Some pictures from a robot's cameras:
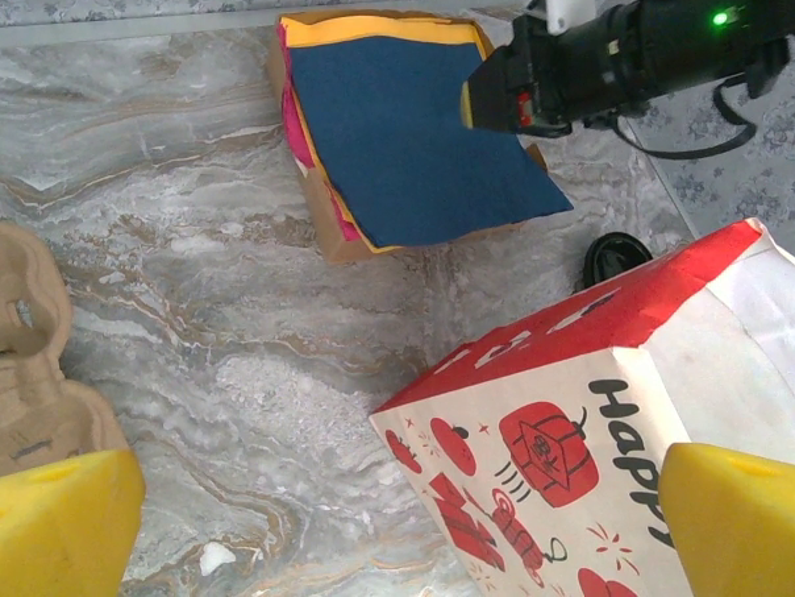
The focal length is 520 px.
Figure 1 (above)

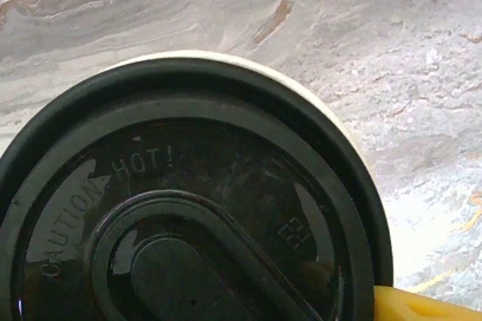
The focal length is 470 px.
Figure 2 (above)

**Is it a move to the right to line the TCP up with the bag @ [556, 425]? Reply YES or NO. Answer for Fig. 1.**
YES

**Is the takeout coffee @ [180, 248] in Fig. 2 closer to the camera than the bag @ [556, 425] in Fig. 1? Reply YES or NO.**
YES

